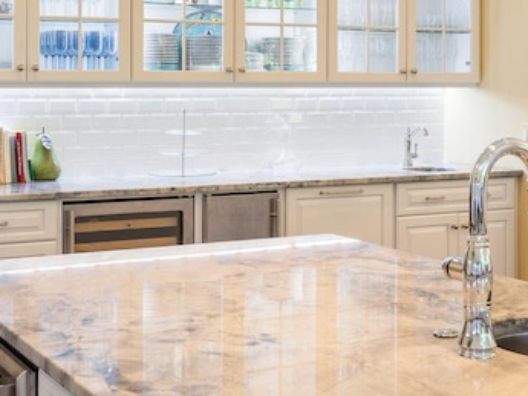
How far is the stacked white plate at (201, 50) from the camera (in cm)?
471.1
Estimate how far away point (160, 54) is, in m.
4.598
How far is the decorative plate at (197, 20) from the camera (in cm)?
471.5
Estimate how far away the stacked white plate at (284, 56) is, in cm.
491.0
